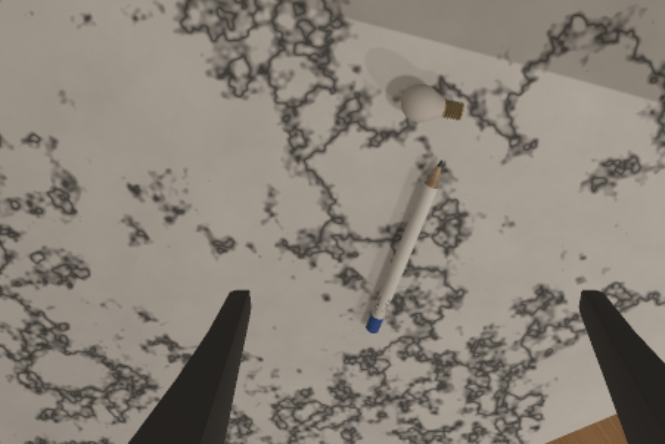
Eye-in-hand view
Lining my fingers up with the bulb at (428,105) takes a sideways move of 1.1 inches to the right.
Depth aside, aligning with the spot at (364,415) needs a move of 0.3 inches to the left and 13.2 inches down.
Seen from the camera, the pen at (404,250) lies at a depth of 18.1 inches.
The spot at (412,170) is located 11.6 inches from the end effector's fingertips.
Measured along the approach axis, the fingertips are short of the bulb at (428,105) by 9.9 inches.
